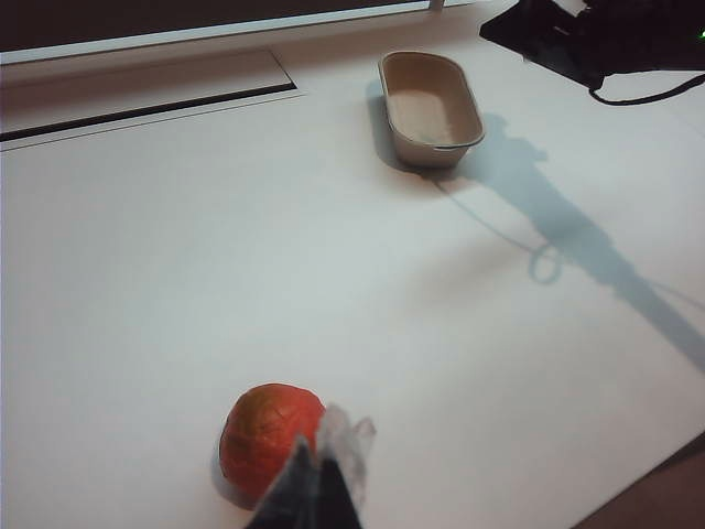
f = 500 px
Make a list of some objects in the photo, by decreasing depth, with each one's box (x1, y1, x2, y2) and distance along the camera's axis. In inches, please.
- beige plastic container: [379, 51, 484, 168]; 26.0 in
- red tomato: [219, 384, 325, 500]; 12.2 in

